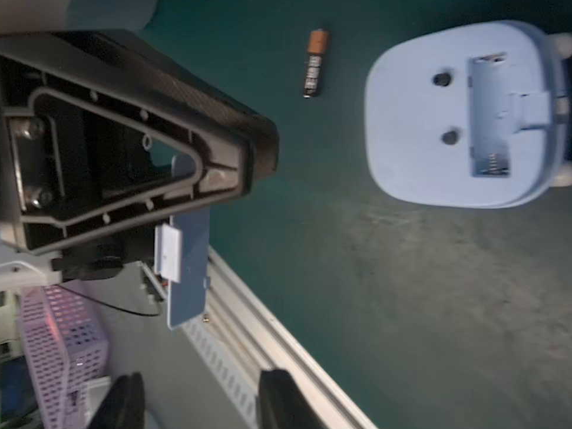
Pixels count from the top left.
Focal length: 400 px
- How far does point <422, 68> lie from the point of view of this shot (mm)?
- 242 mm.
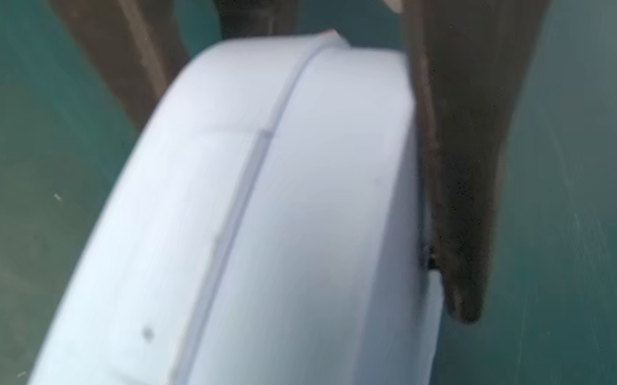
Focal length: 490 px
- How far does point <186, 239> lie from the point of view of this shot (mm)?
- 65 mm.
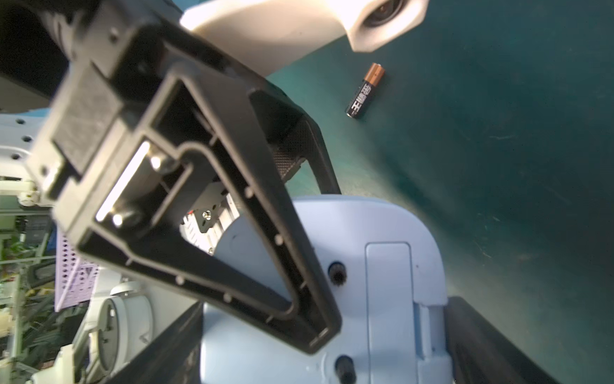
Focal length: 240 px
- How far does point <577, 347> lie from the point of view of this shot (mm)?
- 130 mm.
